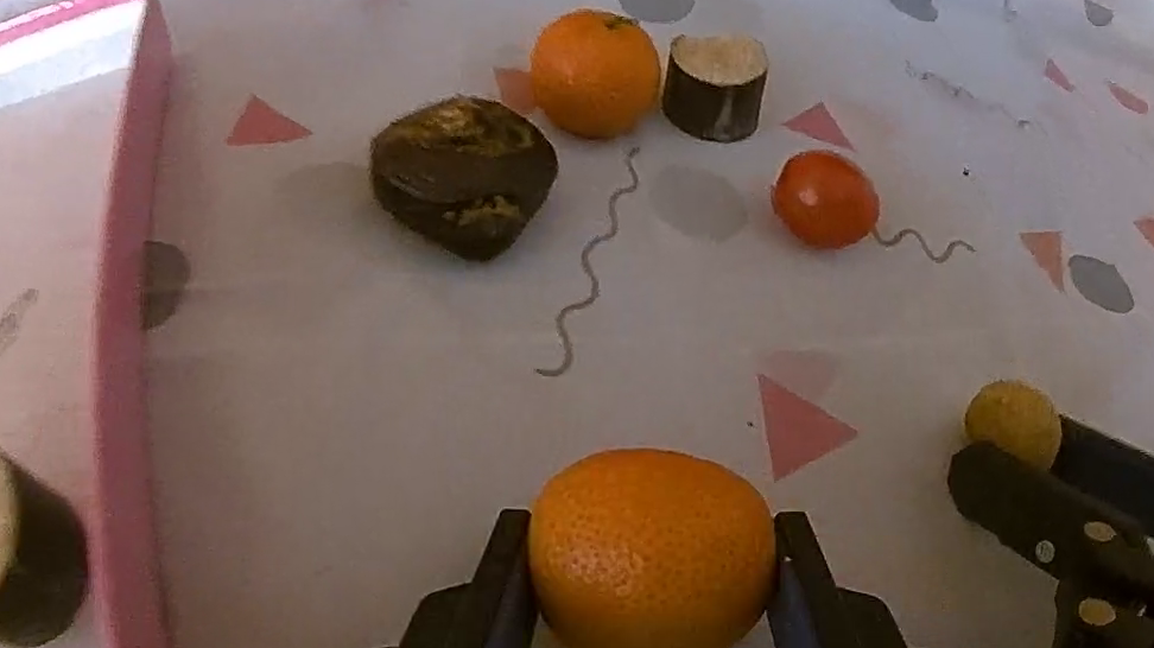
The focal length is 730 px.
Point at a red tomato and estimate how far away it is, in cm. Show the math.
Location: (822, 201)
Opposite edges: (785, 162), (862, 238)
Apparent size = √((862 - 785)² + (238 - 162)²) = 108 px
Actual size ≈ 3.0 cm
Depth = focal length × actual size / apparent size = 730 × 3.0 / 108 = 20.3 cm
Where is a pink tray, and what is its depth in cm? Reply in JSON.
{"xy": [133, 271], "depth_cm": 13.6}
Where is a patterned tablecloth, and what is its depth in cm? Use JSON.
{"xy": [1010, 222], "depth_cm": 23.7}
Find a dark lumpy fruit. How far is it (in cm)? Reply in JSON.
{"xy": [461, 179], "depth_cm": 16.3}
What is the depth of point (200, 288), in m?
0.150
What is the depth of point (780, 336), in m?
0.182
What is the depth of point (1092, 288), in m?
0.227
